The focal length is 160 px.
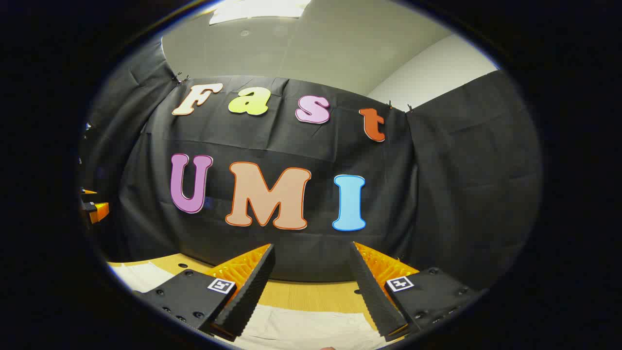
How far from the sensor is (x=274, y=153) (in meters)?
0.647

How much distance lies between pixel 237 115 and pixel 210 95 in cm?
27.6

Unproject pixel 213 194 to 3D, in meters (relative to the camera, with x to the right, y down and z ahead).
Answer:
(-0.410, 0.075, 0.551)

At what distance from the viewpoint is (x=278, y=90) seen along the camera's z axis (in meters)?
0.753

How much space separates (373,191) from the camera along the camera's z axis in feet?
2.412

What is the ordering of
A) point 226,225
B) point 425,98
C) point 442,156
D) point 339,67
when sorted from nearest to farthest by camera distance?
point 226,225 < point 442,156 < point 425,98 < point 339,67

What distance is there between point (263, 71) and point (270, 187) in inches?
81.94

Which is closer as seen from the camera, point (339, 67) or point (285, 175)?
point (285, 175)

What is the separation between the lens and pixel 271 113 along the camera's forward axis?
701mm

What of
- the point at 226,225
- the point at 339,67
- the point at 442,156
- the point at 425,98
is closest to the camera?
the point at 226,225

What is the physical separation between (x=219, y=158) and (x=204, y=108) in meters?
0.361

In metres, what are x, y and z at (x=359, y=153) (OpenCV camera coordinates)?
(0.246, -0.145, 0.763)

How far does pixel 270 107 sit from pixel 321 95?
0.342 m

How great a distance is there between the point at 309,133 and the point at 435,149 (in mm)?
809

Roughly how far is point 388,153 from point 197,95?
47.83 inches

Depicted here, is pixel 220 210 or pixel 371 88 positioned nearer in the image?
pixel 220 210

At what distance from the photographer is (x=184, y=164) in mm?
532

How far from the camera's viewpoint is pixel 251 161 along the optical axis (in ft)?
2.031

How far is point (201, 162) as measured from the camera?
0.562 meters

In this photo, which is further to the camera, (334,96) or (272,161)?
(334,96)

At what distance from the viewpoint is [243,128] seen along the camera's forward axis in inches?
25.39

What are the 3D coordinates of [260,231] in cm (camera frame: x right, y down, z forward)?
(-20.2, 23.6, 56.2)

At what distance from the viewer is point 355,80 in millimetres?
1788
